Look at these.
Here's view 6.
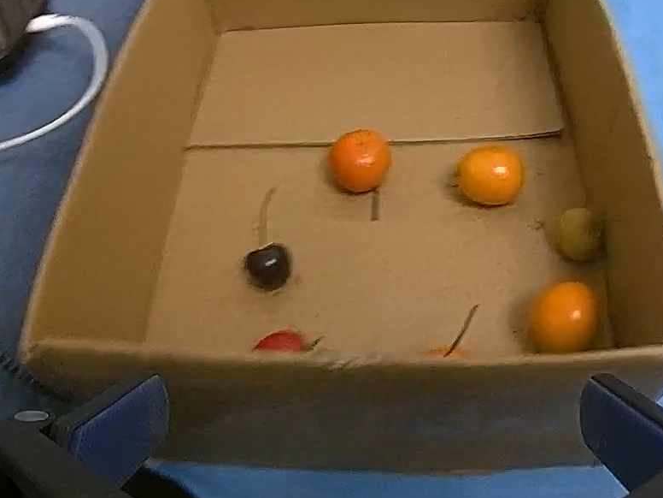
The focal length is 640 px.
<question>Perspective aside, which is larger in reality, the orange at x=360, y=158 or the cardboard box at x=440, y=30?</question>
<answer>The cardboard box.</answer>
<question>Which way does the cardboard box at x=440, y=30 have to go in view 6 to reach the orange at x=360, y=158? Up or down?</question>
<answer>Down.</answer>
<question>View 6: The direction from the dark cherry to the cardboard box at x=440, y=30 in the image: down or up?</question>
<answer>Up.</answer>
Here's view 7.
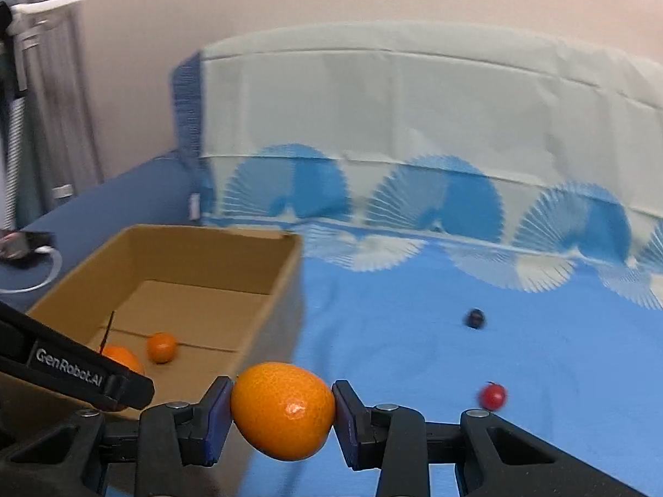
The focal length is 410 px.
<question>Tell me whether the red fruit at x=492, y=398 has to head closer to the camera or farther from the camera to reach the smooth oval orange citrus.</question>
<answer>Closer.</answer>
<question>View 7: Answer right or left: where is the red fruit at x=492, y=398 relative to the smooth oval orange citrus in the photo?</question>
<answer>Right.</answer>
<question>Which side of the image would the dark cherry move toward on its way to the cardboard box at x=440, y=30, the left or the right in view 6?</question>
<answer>Right.</answer>
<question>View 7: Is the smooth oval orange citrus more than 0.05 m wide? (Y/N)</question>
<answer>N.</answer>
